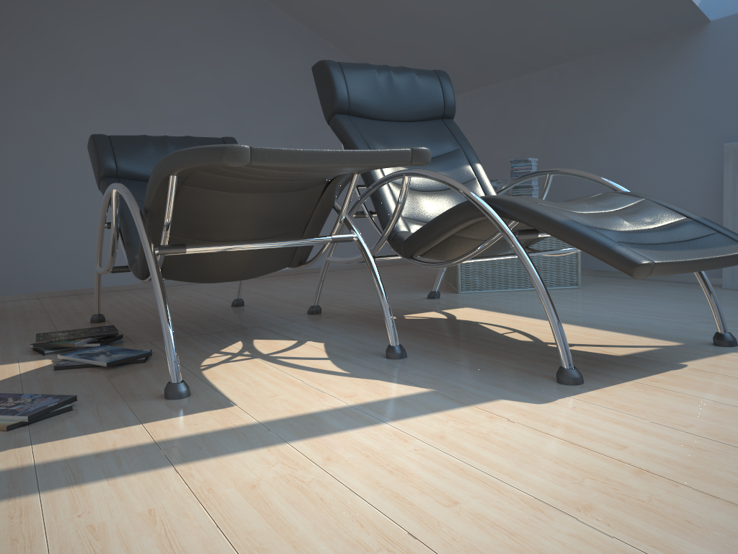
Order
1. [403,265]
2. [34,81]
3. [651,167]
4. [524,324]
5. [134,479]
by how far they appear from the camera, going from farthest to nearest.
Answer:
[403,265] → [34,81] → [651,167] → [524,324] → [134,479]

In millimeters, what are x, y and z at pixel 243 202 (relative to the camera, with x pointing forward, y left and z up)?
(2216, 436, 259)

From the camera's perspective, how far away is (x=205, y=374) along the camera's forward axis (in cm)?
212

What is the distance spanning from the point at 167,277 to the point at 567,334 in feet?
5.18

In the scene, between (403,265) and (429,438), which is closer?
(429,438)

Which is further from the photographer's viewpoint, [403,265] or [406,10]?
[403,265]

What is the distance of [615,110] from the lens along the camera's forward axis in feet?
13.9

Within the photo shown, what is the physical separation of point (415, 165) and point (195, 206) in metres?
0.81

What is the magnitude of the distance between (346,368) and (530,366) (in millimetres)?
595

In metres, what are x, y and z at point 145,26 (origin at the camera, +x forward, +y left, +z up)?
(4.83, 1.69, 1.89)

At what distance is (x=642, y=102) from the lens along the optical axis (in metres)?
4.04

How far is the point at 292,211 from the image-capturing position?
2.39m

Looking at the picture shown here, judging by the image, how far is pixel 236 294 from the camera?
3690 millimetres

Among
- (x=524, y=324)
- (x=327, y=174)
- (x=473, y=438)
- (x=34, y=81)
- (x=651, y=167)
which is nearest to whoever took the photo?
(x=473, y=438)

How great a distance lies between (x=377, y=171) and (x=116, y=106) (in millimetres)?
2837

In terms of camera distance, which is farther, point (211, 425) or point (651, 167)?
point (651, 167)

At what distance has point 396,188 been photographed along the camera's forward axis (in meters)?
2.84

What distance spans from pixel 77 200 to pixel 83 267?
1.62 ft

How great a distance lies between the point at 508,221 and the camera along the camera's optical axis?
2.30 m

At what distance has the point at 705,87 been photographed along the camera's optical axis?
368 centimetres

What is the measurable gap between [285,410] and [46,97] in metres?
3.86

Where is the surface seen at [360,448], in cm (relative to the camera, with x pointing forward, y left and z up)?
(140, 2, -37)

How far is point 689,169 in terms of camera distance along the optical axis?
3.81 meters
